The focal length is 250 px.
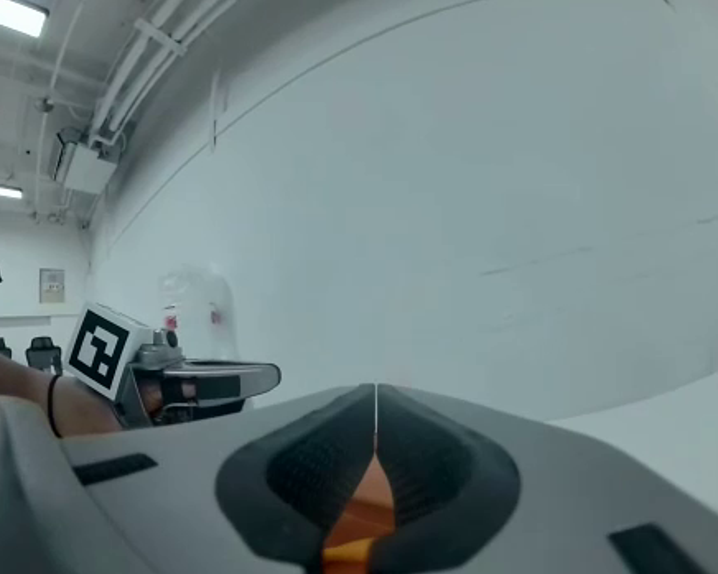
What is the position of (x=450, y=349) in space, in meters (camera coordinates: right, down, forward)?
(0.261, 0.186, 0.688)

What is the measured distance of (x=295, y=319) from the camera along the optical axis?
94.9cm

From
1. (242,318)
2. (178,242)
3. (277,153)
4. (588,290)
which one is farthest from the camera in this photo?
(178,242)

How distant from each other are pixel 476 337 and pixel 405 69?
3.171ft

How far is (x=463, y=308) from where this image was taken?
66.7 centimetres

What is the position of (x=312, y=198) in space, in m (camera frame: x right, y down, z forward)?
(-0.182, -0.333, 0.900)

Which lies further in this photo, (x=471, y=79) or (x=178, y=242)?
(x=178, y=242)

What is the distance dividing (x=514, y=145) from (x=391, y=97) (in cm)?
47.1

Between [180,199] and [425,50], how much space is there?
1.647 m

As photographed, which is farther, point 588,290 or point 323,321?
point 323,321

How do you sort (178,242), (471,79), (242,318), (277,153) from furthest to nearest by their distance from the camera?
(178,242), (242,318), (277,153), (471,79)

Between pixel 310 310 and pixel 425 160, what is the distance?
2.140 ft

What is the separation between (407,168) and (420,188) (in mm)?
84

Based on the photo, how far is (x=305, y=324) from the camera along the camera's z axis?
3.043 ft

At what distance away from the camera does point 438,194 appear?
0.686m

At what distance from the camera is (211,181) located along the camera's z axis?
1.232 metres

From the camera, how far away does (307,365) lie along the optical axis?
36.67 inches

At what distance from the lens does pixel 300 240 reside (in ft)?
3.044

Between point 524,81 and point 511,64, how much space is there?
8.5 cm

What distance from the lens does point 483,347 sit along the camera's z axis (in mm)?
644

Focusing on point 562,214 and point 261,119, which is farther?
point 261,119

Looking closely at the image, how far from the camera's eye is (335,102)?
848 millimetres

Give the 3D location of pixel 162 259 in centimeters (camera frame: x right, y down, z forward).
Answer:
(-139.8, -16.5, 153.8)
